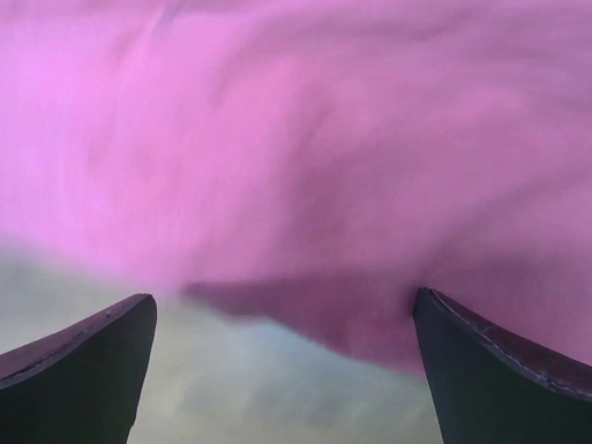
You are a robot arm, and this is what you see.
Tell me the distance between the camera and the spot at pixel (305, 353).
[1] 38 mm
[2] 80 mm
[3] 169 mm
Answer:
[3]
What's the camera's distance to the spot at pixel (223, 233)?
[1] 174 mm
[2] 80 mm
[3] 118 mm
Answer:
[1]
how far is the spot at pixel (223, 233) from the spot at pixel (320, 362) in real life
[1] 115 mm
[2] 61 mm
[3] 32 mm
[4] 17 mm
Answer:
[2]
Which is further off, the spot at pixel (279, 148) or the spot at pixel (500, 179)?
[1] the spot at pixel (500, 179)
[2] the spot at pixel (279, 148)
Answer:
[2]
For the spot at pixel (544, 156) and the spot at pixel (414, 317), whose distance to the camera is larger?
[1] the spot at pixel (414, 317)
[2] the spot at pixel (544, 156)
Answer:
[1]
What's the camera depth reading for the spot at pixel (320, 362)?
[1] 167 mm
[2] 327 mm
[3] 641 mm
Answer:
[1]
